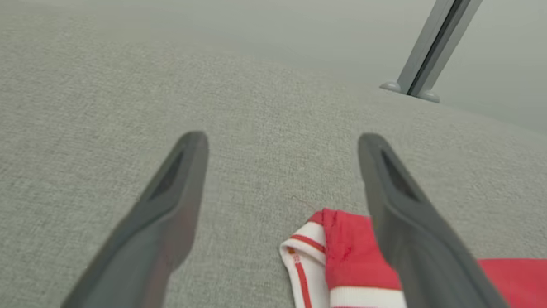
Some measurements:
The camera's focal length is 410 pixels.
**How far is point (231, 195) from point (278, 306)?
(A) 7.1 centimetres
(B) 2.6 centimetres
(C) 4.3 centimetres
(D) 11.7 centimetres**
(A)

**Let me check the distance from point (499, 108) to point (492, 257).
(A) 22.6 centimetres
(B) 36.6 centimetres
(C) 96.6 centimetres
(D) 59.5 centimetres**
(D)

**does the camera sit more than 10 centimetres from point (492, 257)
(A) Yes
(B) No**
(A)

**From this vantage point, how far off is point (39, 194)?
(A) 14.0 centimetres
(B) 50.4 centimetres
(C) 21.5 centimetres
(D) 32.9 centimetres**
(C)

**Need depth of point (278, 306) from the camera.
(A) 97.5 centimetres
(B) 19.7 centimetres
(C) 33.6 centimetres
(D) 57.2 centimetres**
(B)

**Camera-to-point (231, 195) range?
(A) 216.2 centimetres
(B) 50.2 centimetres
(C) 104.2 centimetres
(D) 24.2 centimetres**
(D)

**Between point (500, 178) and point (499, 108), which is further from where the shot was taken?
(A) point (499, 108)
(B) point (500, 178)**
(A)

**Point (540, 218): more than 20 centimetres from the lens or not?
(A) Yes
(B) No**
(A)

